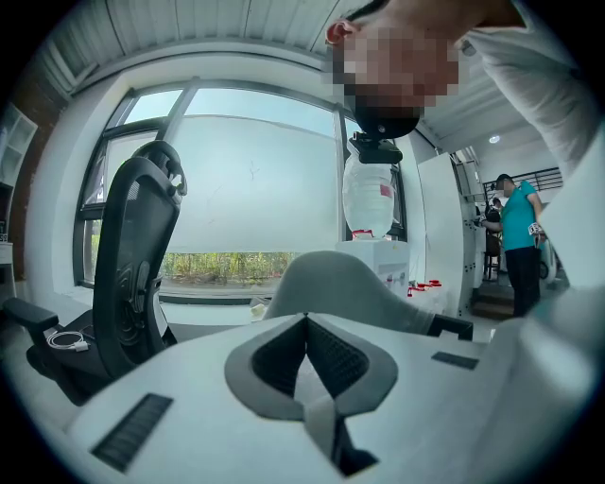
Comparing how far pixel 330,303 and pixel 252,228 are from the camera, the nearer is pixel 330,303.
From the viewpoint of this photo, pixel 357,278 is 0.391 metres away.
The z-distance from the camera to pixel 380,181 is 0.607 metres.
The estimated depth of pixel 341,188 from the camera is 1.281 metres.
The distance from the camera to pixel 413,173 is 1.378 metres.
The Euclidean distance from pixel 330,303 to pixel 357,278 measures 0.111 metres.
The camera sees pixel 228,316 at a depth of 0.747 metres.
